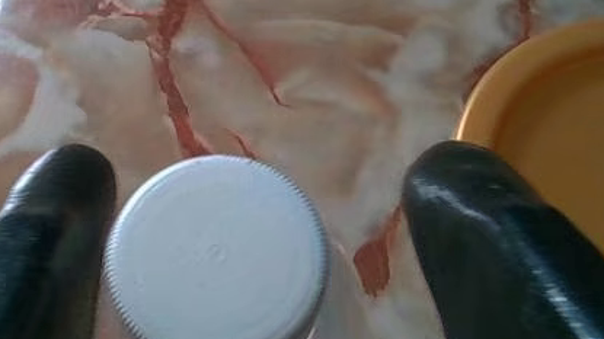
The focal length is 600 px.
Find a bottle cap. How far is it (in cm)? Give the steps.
Pixel: (217, 252)
Opposite edges: (118, 216), (314, 314)
Apparent span = sqrt((314 - 118)^2 + (314 - 216)^2) = 219 px
True span: about 3.1 cm
Depth = focal length * true span / apparent span = 600 * 3.1 / 219 = 8.5 cm
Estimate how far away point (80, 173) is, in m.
0.096
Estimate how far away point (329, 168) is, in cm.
22.8
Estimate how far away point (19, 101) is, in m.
0.254
